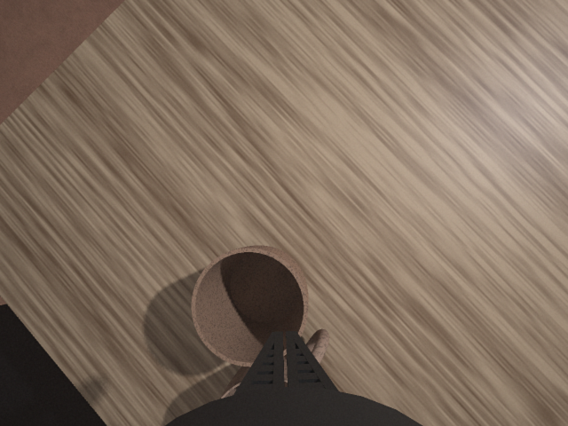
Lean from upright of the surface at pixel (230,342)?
Approx. 1°
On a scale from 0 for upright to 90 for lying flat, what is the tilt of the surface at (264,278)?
Approx. 90°
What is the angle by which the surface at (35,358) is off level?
Approx. 90°
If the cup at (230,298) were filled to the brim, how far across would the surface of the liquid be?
Approx. 3.2 inches
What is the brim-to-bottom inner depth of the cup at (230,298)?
Approx. 3.4 inches
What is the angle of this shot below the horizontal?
Approx. 85°
